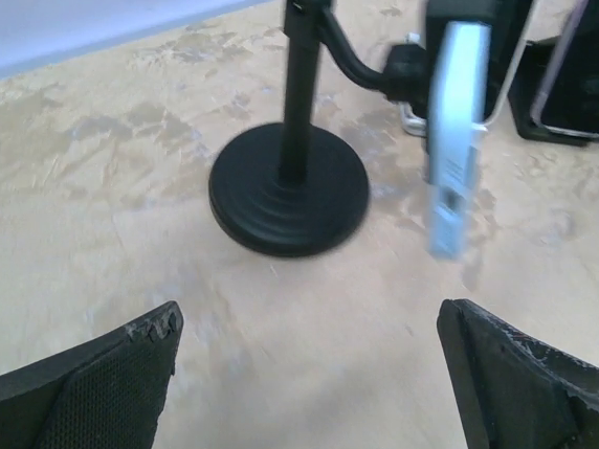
Q1. How far is the point at (x=44, y=344) from where the picture was taken (millimetres)?
A1. 256

Q2. How far is the point at (x=355, y=130) from the point at (x=44, y=344) (millimetres)?
A2. 257

Q3. Is the point at (x=556, y=5) more in the foreground than the point at (x=434, y=133)?
A3. no

